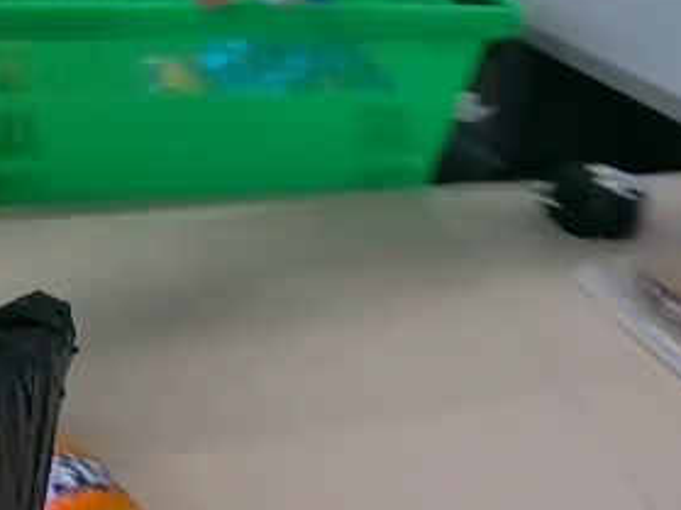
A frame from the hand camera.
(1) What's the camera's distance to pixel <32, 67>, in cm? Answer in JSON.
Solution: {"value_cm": 52.3}
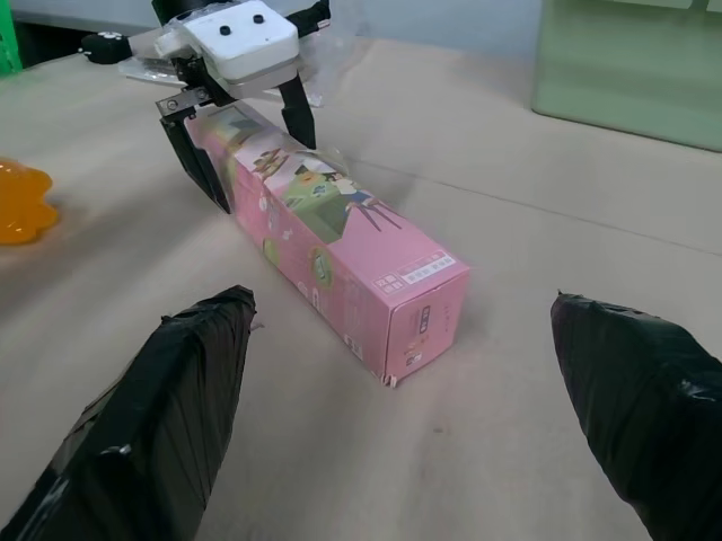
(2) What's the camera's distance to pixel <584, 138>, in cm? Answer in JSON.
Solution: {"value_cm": 45.4}
